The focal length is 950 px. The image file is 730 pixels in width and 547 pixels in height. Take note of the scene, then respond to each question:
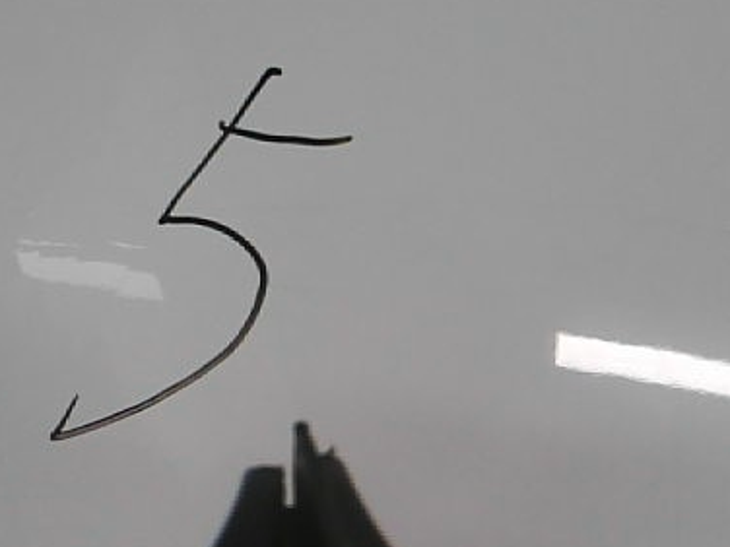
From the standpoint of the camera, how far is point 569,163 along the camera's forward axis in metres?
0.39

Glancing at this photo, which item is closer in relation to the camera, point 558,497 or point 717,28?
point 558,497

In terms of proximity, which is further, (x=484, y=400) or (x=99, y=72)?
(x=99, y=72)

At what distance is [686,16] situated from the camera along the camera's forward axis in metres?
0.40

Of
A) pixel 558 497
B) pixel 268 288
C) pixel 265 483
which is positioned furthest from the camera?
pixel 268 288

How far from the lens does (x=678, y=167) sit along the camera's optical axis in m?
0.39

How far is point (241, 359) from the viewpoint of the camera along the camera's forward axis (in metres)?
0.39

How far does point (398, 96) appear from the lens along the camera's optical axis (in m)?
0.41

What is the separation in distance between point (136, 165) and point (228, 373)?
108 mm

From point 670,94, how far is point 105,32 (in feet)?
0.83

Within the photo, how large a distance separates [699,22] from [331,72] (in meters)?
0.15

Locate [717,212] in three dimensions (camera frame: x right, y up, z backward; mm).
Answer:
(132, 23, -377)

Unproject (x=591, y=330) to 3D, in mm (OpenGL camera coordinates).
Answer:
(85, -22, -370)

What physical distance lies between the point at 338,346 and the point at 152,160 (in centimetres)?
12.4

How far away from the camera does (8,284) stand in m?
0.42

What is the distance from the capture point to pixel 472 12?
0.42m

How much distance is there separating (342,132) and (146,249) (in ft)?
0.33

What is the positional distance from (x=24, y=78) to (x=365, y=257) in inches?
7.55

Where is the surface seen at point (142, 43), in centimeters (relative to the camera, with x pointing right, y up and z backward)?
(-10.4, 10.8, -44.2)

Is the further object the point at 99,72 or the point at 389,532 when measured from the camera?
the point at 99,72

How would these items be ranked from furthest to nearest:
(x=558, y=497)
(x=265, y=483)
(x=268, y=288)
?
(x=268, y=288)
(x=558, y=497)
(x=265, y=483)

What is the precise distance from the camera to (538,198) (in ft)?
1.28

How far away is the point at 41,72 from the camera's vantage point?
0.45 meters
